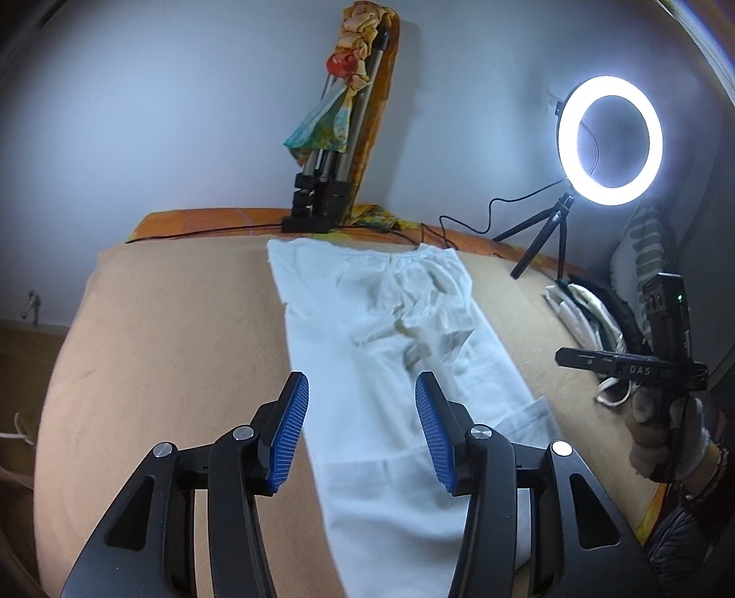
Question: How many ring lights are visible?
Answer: There is one ring light.

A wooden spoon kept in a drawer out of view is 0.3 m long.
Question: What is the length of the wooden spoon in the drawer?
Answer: The wooden spoon is 0.3 m long.

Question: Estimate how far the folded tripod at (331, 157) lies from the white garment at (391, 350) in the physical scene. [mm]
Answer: 242

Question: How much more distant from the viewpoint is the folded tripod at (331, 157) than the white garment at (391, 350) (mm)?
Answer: 76

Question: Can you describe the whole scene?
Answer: A white garment lies spread out on a beige surface, with the two jaws of a gripper reaching in from the bottom. Behind it are a folded stand draped with colourful fabric and a lit ring light against a pale wall. On the right, a gloved hand holds a black device.

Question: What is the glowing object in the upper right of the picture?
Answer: A ring light

